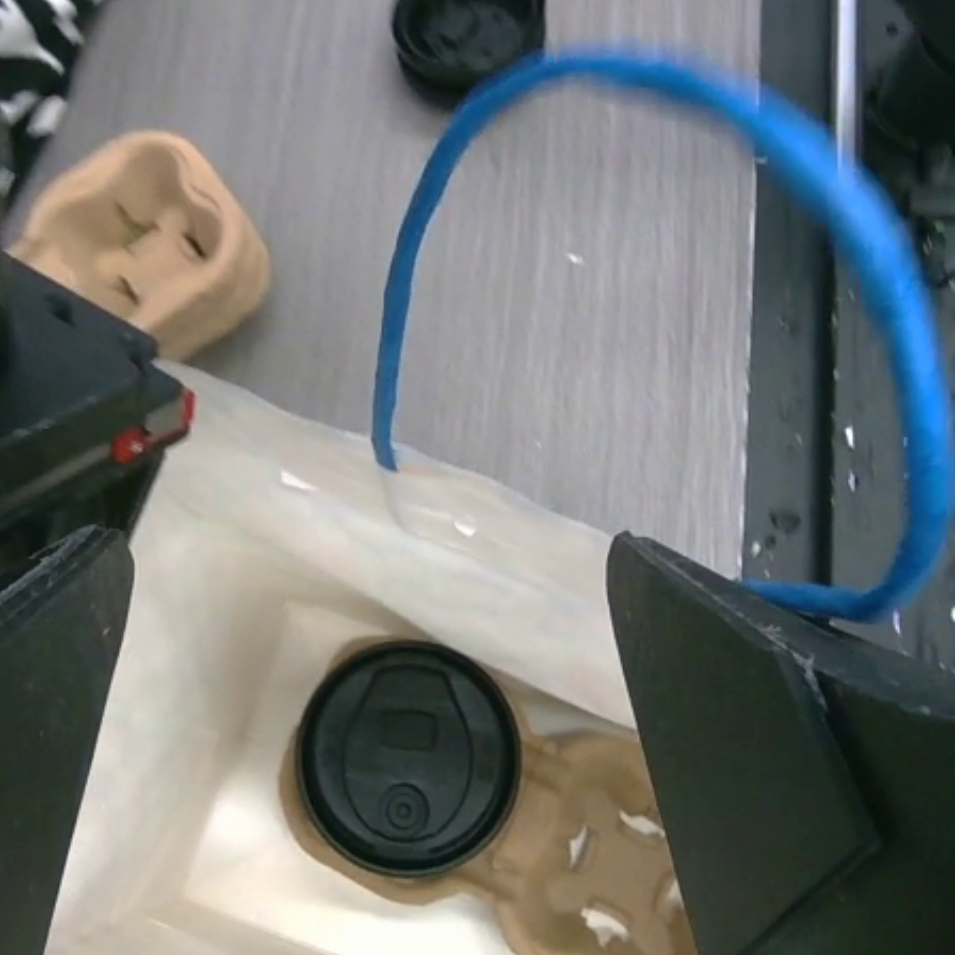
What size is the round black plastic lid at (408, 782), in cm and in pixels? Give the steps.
Actual size ≈ 8.5 cm
Edges: (408, 642), (408, 877)
Size in pixels = 877 - 642 = 235 px
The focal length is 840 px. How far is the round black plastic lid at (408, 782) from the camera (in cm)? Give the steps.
Depth = focal length · actual size / size in pixels = 840 · 8.5 / 235 = 30.4 cm
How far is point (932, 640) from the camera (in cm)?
40.0
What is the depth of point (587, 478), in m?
0.45
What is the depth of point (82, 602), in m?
0.13
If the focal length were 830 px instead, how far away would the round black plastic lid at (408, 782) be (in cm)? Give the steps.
Depth = focal length · actual size / size in pixels = 830 · 8.5 / 235 = 30.0 cm
